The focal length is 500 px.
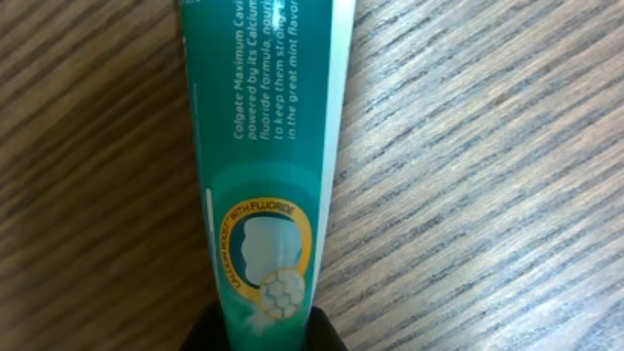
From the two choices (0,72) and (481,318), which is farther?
(481,318)

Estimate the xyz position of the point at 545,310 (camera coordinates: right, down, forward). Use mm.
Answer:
(48, 28, 108)

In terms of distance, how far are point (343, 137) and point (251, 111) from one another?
0.026 metres

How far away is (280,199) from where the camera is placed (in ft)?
0.247

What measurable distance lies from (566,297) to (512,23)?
0.189ft

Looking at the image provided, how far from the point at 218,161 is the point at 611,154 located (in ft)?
0.251

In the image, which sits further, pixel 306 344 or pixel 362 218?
pixel 362 218

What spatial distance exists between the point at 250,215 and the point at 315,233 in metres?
0.011

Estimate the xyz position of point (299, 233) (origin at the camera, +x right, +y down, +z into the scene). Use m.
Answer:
(-0.002, 0.009, 0.077)

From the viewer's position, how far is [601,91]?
97 mm

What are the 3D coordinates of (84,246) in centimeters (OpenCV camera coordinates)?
(-4.5, 1.4, 9.5)

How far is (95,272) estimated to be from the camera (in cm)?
9.7

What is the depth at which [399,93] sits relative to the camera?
9.3cm

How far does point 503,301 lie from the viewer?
0.107m

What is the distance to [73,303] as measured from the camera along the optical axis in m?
0.098

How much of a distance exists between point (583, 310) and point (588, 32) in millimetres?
57

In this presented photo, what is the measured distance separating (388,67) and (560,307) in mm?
63

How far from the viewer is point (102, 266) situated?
97 millimetres

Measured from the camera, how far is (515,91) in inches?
3.74

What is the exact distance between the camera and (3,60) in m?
0.084
